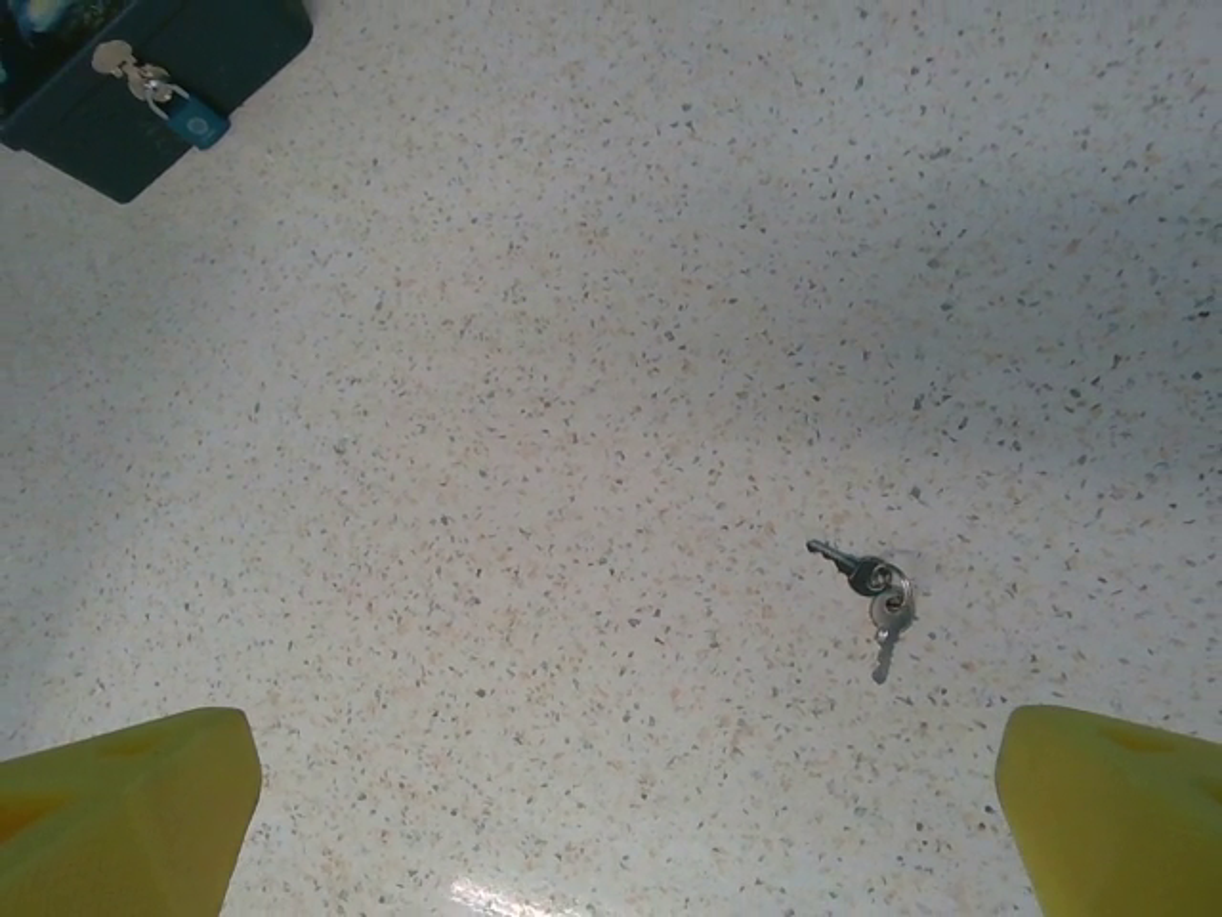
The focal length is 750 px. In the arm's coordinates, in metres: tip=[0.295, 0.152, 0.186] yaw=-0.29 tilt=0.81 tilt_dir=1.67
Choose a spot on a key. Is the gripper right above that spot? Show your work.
Key: pixel (871, 574)
Spot straight below the gripper: (818, 698)
Offset right in the image ≈ 0.022 m
Offset up in the image ≈ 0.040 m
Image right, in the arm's axes = (cos(yaw), sin(yaw)) = (cos(-0.29), sin(-0.29)) = (0.958, -0.286)
Image up, in the arm's axes = (-sin(yaw), cos(yaw)) = (0.286, 0.958)
Move = offset right * image right + offset up * image up = 0.022 * (0.958, -0.286) + 0.040 * (0.286, 0.958) = (0.033, 0.032) m
Goal = tip + move = (0.295, 0.152) + (0.033, 0.032) = (0.328, 0.184) m
Distance to move = sqrt(0.033^2 + 0.032^2) = 0.046 m
Lined up (within 0.02 m)? 0.046 >= 0.02, so no
